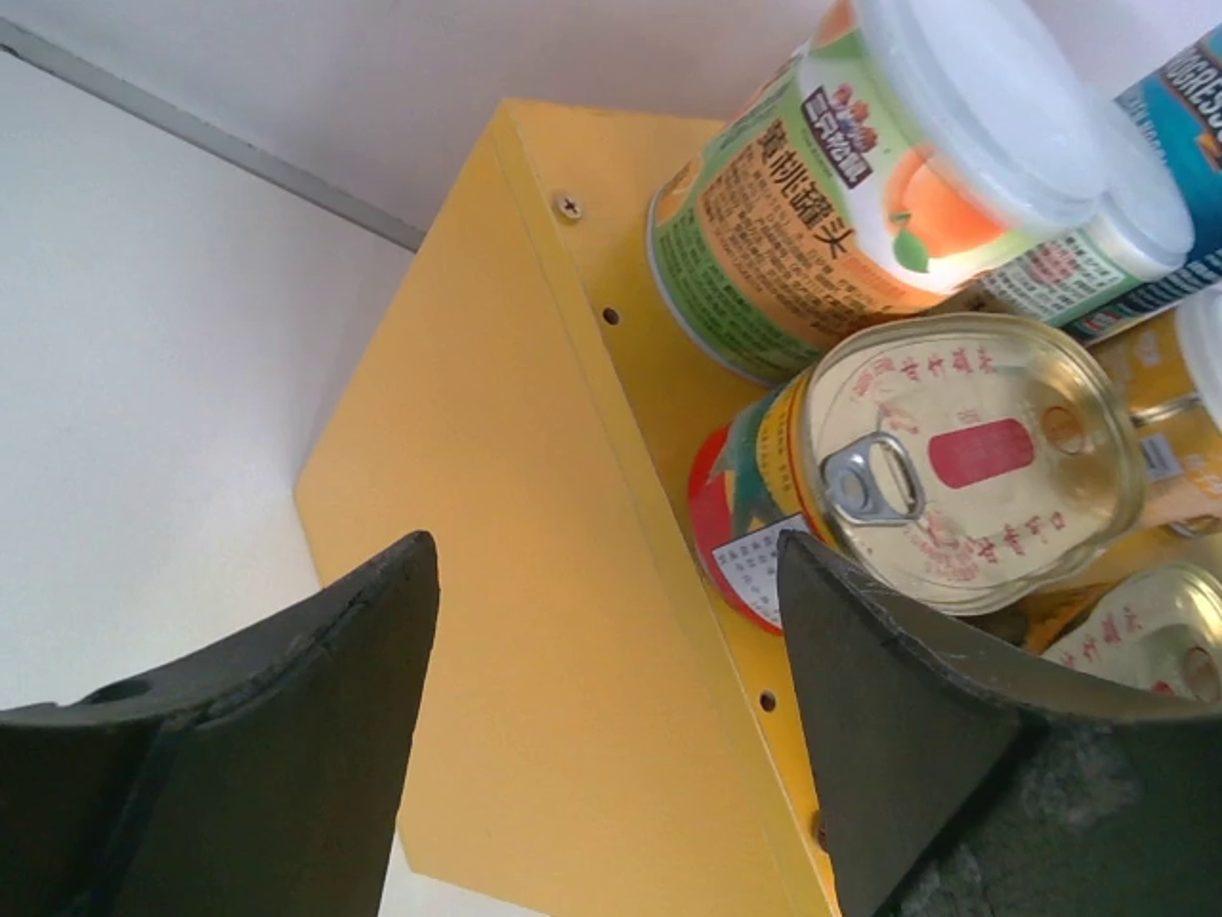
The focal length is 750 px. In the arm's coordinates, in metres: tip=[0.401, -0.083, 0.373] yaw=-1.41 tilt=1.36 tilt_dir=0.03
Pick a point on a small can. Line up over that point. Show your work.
Small can: pixel (957, 449)
Going straight down, the gripper lands at: (294, 726)
Gap right in the image ~ 0.084 m
Gap up in the image ~ 0.033 m
Image right, in the arm's axes = (cos(yaw), sin(yaw)) = (cos(-1.41), sin(-1.41)) = (0.160, -0.987)
Image up, in the arm's axes = (-sin(yaw), cos(yaw)) = (0.987, 0.160)
Move = gap right * image right + gap up * image up = 0.084 * (0.160, -0.987) + 0.033 * (0.987, 0.160) = (0.046, -0.078) m
New position = tip + move = (0.401, -0.083) + (0.046, -0.078) = (0.447, -0.161) m
Length of the move = sqrt(0.046**2 + (-0.078)**2) = 0.091 m
Lined up before the move (within 0.02 m)? 0.091 >= 0.02, so no
